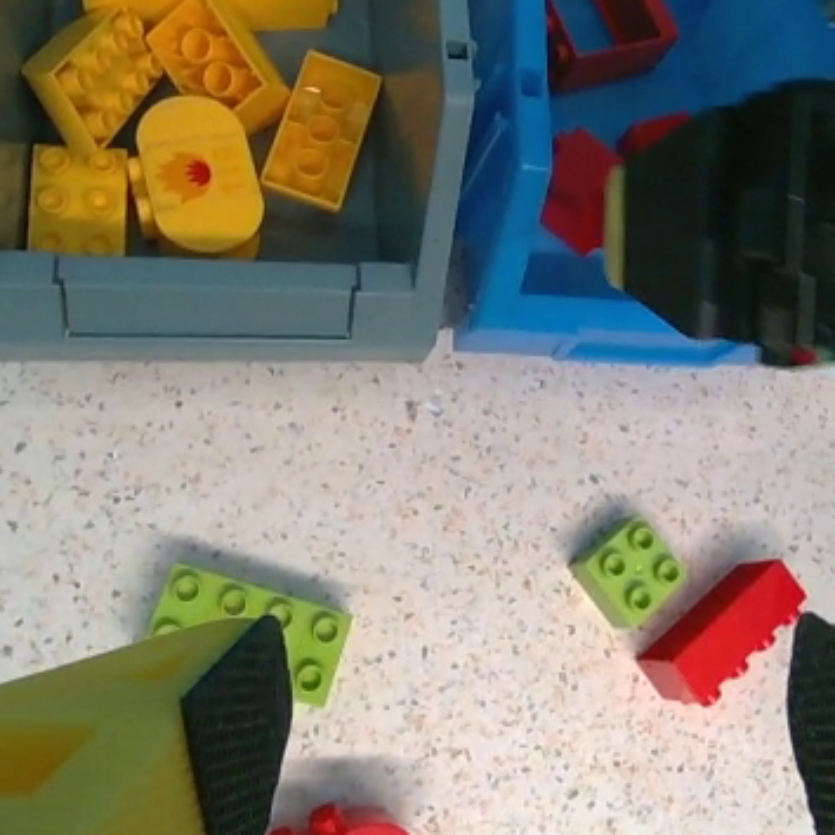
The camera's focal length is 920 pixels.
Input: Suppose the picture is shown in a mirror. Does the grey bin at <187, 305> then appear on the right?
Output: Yes.
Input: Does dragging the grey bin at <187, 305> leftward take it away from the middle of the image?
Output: Yes.
